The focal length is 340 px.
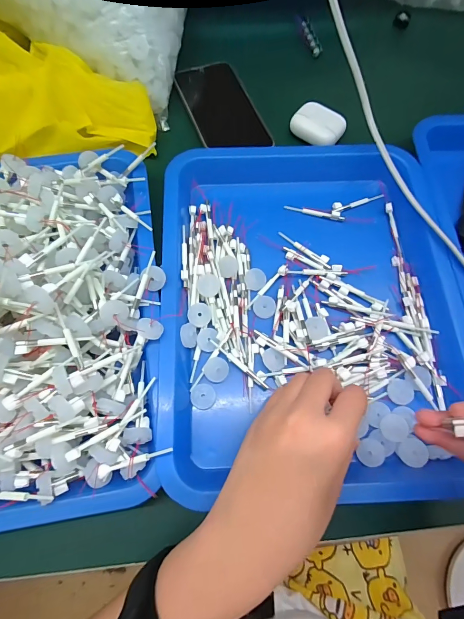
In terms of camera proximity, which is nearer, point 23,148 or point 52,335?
point 52,335

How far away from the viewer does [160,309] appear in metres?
0.287

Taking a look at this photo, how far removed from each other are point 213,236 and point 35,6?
0.287 m

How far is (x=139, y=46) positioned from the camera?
1.161 ft

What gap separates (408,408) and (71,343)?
273 mm

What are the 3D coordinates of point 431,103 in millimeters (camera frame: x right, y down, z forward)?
(341, -351, 572)

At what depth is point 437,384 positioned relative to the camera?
291 millimetres

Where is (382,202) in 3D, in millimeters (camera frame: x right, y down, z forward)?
(160, -113, 356)

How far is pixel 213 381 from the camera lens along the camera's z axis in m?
0.286

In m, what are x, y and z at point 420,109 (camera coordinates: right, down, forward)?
(0.327, -0.346, 0.581)

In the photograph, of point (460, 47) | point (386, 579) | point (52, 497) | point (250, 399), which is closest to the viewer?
point (52, 497)

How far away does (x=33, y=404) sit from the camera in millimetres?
231

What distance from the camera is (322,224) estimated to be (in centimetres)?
35.1

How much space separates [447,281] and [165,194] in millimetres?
273

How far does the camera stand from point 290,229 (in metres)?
0.348

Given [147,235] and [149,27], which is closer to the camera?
[147,235]

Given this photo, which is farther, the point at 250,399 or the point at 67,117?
the point at 67,117

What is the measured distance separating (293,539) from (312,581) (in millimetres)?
285

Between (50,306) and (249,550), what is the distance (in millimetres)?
198

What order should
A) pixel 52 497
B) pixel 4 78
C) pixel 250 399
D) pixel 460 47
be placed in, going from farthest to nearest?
pixel 460 47 > pixel 4 78 > pixel 250 399 > pixel 52 497

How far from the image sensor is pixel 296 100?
41.8 cm

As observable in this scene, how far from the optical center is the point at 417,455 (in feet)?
0.857

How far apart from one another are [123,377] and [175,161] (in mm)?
223
